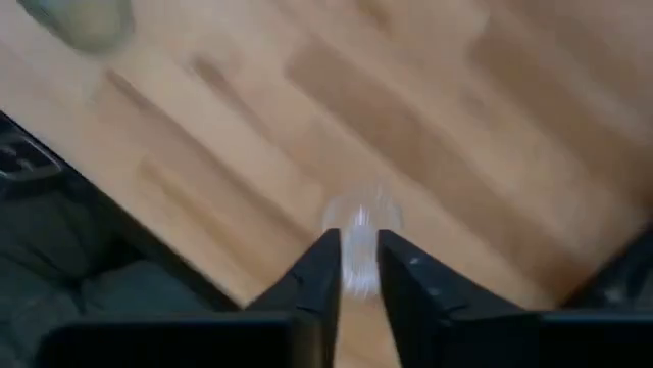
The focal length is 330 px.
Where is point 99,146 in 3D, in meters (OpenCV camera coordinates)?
(-0.202, -0.032, 0.282)

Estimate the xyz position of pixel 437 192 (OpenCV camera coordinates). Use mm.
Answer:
(83, 7, 265)

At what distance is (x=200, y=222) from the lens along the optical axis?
0.286 m

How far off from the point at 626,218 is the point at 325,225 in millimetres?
237

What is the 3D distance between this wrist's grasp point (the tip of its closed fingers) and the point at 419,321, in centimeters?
4.2

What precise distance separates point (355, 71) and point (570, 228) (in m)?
0.211

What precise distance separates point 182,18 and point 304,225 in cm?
19.3

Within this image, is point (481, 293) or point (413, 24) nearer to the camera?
point (481, 293)

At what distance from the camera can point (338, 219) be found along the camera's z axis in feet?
0.899

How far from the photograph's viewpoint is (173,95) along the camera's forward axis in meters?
0.271

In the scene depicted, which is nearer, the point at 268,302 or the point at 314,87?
the point at 268,302

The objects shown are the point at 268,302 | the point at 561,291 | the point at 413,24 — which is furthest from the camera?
the point at 561,291

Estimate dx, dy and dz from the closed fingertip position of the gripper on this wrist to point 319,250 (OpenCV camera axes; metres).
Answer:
(-0.014, -0.001, -0.023)

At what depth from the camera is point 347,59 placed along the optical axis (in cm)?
25.5

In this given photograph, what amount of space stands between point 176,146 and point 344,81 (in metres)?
0.151

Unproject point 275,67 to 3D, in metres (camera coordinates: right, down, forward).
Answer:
(-0.046, -0.091, 0.261)

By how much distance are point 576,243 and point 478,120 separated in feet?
0.421

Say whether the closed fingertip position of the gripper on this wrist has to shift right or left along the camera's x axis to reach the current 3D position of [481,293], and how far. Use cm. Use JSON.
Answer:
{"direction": "right", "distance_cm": 1.9}

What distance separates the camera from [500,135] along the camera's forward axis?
0.255 metres

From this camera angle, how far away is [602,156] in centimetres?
25.1

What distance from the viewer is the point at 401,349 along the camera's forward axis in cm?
8.0

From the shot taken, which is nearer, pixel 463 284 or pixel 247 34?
pixel 463 284

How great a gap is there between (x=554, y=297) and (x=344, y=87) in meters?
0.243

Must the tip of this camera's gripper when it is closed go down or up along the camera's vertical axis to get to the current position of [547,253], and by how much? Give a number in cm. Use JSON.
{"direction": "down", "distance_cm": 3.7}

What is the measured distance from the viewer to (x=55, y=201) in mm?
303

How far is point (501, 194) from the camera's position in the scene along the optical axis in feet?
0.857

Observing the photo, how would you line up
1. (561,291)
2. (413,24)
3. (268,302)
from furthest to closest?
(561,291)
(413,24)
(268,302)
